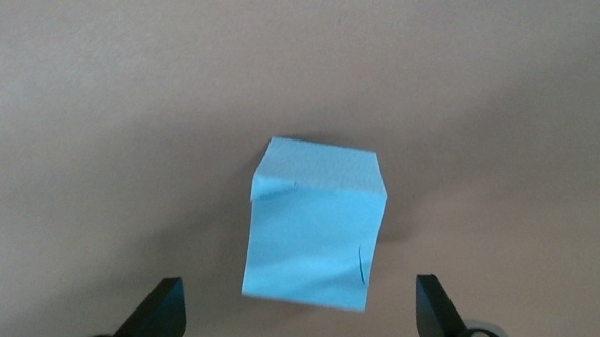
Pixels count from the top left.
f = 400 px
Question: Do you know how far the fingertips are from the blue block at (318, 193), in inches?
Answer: 1.7 in

